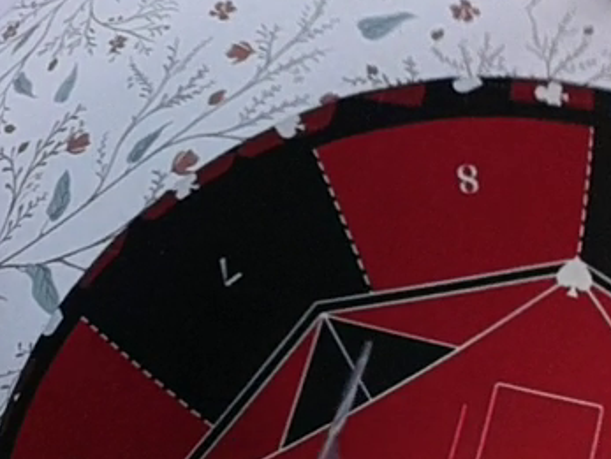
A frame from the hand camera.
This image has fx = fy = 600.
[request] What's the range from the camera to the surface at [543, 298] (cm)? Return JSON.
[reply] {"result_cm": 23.3}
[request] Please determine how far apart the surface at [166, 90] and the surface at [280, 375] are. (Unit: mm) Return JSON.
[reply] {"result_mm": 176}
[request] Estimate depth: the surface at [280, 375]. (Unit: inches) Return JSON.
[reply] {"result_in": 9.6}
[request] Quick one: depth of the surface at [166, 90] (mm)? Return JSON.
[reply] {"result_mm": 327}
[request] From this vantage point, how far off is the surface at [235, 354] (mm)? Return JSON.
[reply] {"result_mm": 252}
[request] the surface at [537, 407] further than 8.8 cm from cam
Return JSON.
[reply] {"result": true}
